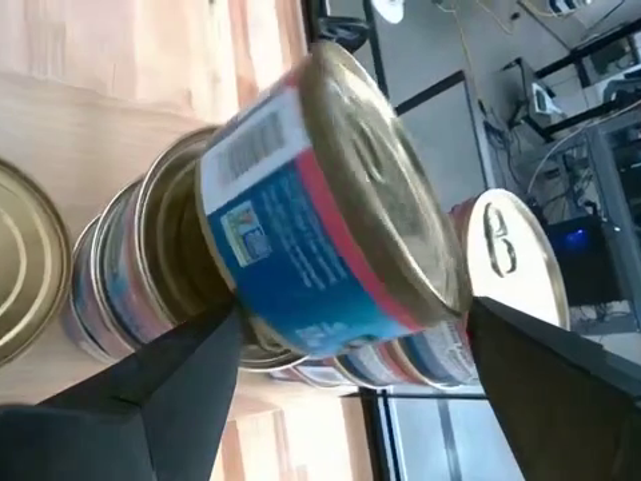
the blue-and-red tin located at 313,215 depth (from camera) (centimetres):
8.8
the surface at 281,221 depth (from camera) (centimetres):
9.0
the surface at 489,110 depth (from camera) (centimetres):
309.6
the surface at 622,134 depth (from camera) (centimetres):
285.0
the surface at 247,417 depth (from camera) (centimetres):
31.5
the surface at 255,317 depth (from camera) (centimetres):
10.5
